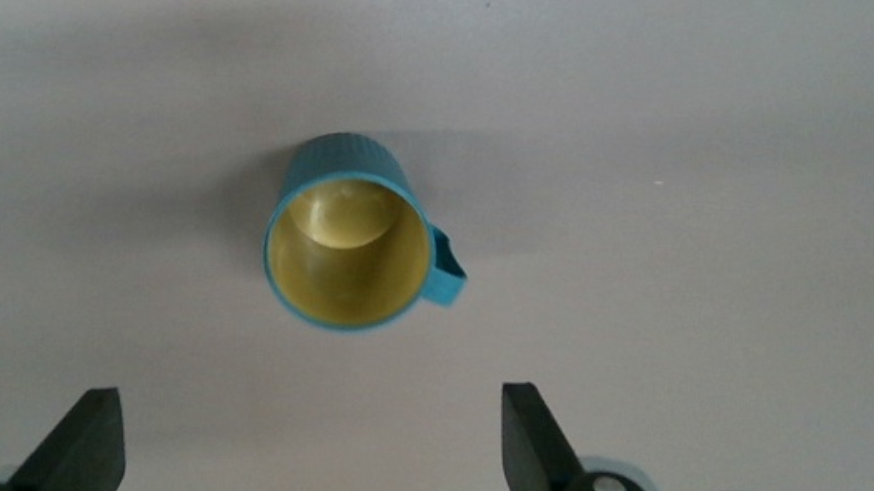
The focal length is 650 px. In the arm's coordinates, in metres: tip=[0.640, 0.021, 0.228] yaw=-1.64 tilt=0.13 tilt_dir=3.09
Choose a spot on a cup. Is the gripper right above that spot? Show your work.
Cup: pixel (348, 255)
Spot straight below the gripper: (332, 165)
Gap right in the picture ≈ 0.009 m
Gap up in the picture ≈ -0.057 m
Picture right, in the arm's axes = (cos(yaw), sin(yaw)) = (cos(-1.64), sin(-1.64)) = (-0.069, -0.998)
Picture up, in the arm's axes = (-sin(yaw), cos(yaw)) = (0.998, -0.069)
Move = gap right × picture right + gap up × picture up = 0.009 × (-0.069, -0.998) + (-0.057) × (0.998, -0.069) = (-0.058, -0.005) m
Target = tip + move = (0.640, 0.021) + (-0.058, -0.005) = (0.582, 0.016) m
Length of the move = √((-0.058)² + (-0.005)²) = 0.058 m
Lined up (within 0.02 m)? 0.058 ≥ 0.02, so no
